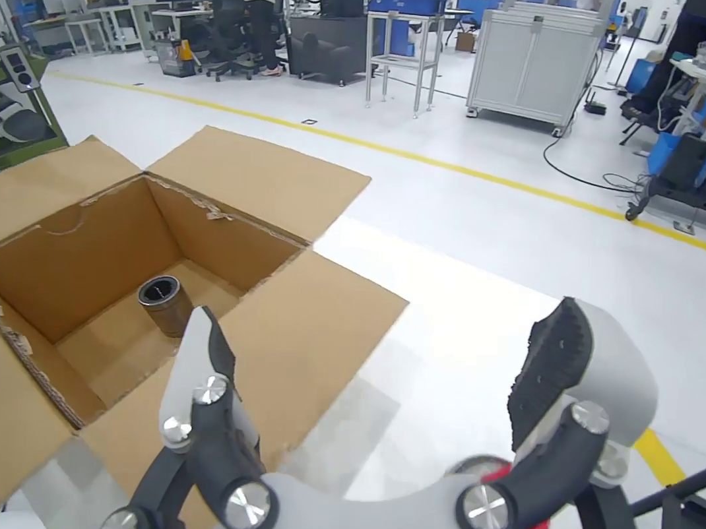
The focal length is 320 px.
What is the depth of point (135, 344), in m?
0.42
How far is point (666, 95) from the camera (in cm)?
243.7
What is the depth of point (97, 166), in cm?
41.3
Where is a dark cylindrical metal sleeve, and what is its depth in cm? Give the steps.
Position in the image: (160, 306)
Edge pixels: (152, 318), (186, 292)
Size in the image = sqrt((186 - 152)**2 + (318 - 292)**2) = 43 px
Actual size ~ 5.0 cm
Depth = focal length * actual size / size in the image = 320 * 5.0 / 43 = 37.2 cm
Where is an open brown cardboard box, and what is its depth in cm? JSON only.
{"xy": [56, 266], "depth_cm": 37.9}
